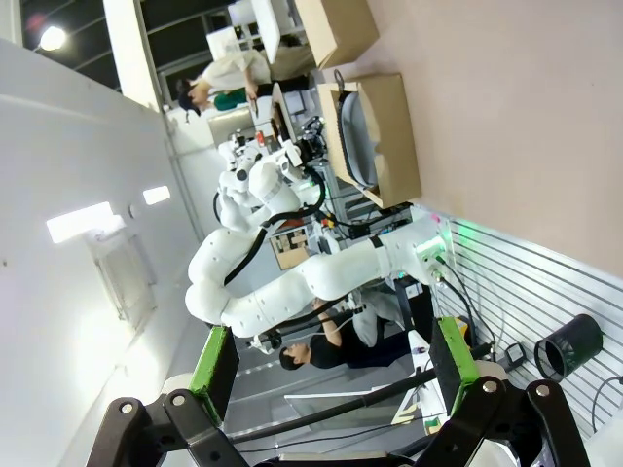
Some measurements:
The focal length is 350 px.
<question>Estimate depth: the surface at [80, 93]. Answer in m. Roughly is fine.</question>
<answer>2.6</answer>
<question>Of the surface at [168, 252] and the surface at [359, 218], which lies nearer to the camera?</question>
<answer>surface at [359, 218]</answer>
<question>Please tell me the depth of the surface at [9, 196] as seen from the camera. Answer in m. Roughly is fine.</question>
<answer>1.6</answer>
